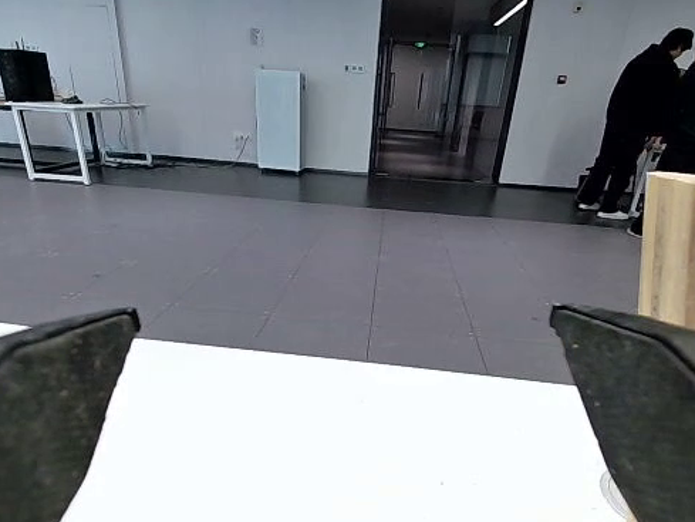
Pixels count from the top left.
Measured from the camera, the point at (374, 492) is 28.9cm away.
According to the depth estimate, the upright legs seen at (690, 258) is 15.2cm from the camera.
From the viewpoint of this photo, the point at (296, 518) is 27.0cm away.
